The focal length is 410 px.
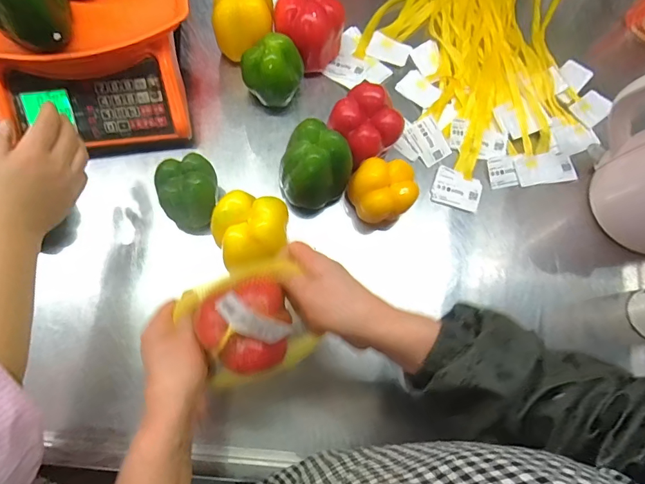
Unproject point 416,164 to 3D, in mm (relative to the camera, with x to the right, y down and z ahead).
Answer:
(128, -107, 589)

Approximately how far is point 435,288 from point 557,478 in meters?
0.391

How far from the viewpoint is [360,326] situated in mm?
344

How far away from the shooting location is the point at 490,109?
0.604 m

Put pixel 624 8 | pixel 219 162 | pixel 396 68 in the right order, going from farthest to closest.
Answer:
pixel 624 8, pixel 396 68, pixel 219 162

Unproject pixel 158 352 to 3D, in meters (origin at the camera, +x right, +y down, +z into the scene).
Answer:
(-0.145, 0.097, 0.348)

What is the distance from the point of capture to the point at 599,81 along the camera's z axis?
0.775 metres

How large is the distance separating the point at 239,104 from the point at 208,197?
0.189 metres

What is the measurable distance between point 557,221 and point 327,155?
1.111 ft

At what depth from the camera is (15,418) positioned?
29.8 cm

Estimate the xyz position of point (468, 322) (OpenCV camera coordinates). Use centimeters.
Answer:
(12.3, 6.9, 35.9)

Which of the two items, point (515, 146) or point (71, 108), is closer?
point (71, 108)

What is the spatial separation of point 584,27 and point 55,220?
0.893 m

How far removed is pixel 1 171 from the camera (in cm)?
36.0

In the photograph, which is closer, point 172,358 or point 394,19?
point 172,358

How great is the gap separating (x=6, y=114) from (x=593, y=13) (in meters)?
0.922

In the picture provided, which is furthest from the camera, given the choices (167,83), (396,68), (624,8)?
(624,8)

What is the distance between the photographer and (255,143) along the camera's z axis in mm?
583

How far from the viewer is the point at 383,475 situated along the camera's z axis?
0.260m

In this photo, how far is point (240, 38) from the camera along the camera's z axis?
1.842ft

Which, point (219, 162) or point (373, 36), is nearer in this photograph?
point (219, 162)

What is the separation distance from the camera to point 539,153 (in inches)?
23.87

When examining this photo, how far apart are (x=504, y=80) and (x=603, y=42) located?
267 mm
